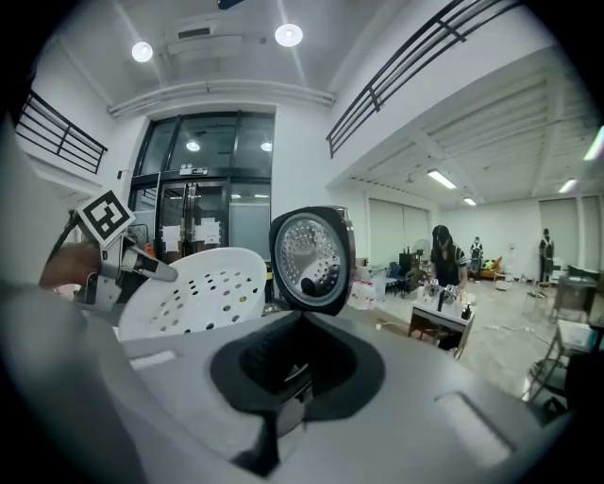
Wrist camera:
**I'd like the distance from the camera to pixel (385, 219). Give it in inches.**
The camera is 139.9 inches from pixel (385, 219).

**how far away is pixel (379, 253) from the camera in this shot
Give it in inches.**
That's 135.7 inches.

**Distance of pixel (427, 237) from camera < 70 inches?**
no

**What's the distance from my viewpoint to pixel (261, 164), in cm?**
I'd estimate 284.5 centimeters.

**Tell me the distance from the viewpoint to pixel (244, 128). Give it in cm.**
Roughly 269.8 centimeters.

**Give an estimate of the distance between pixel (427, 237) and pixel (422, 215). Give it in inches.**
Around 33.8 inches.

